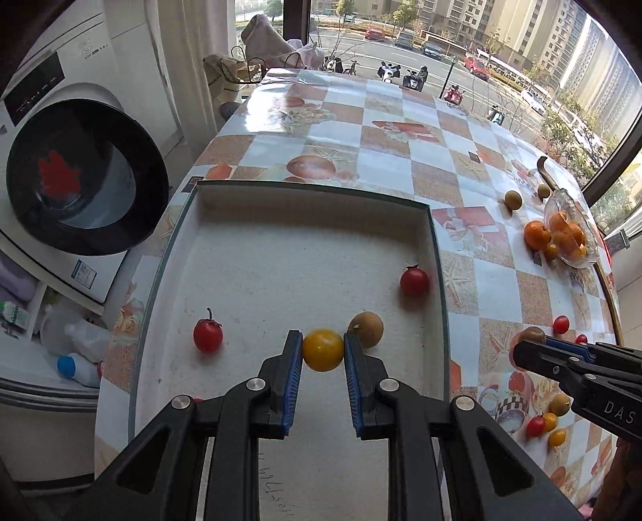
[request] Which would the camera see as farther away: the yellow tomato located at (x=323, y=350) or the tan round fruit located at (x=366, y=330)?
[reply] The tan round fruit
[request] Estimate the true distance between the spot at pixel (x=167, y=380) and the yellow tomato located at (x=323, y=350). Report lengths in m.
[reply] 0.135 m
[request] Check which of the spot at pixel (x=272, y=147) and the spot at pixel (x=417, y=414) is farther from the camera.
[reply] The spot at pixel (x=272, y=147)
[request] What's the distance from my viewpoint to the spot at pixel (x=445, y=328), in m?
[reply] 0.155 m
